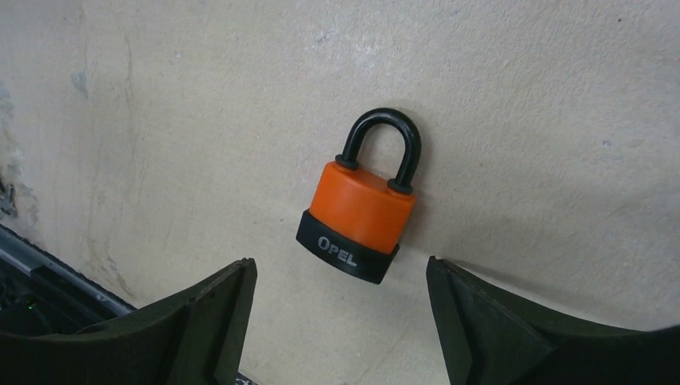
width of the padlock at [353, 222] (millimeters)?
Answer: 41
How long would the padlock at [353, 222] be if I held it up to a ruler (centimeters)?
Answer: 7.1
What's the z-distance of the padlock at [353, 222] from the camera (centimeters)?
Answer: 14.8
